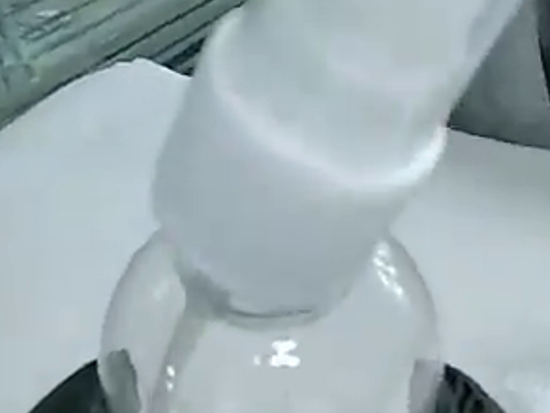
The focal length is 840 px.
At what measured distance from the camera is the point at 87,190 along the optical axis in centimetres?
63.7

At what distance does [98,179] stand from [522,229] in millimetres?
320

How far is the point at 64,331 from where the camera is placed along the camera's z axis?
1.664ft

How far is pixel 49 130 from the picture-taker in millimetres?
734

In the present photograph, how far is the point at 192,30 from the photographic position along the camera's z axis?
2.858ft

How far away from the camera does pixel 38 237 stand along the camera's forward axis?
597 mm

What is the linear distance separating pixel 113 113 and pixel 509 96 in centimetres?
33.8

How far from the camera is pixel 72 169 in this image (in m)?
0.668

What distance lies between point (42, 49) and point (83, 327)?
1.217 feet

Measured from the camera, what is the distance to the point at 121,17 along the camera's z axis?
0.825 metres

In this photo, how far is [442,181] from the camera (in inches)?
21.90

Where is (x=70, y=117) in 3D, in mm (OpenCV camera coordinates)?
(-179, -77, 747)

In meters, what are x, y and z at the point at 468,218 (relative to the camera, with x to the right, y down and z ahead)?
(0.119, 0.008, 0.518)

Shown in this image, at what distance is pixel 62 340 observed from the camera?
500 millimetres

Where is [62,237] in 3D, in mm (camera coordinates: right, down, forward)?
(-147, 22, 590)
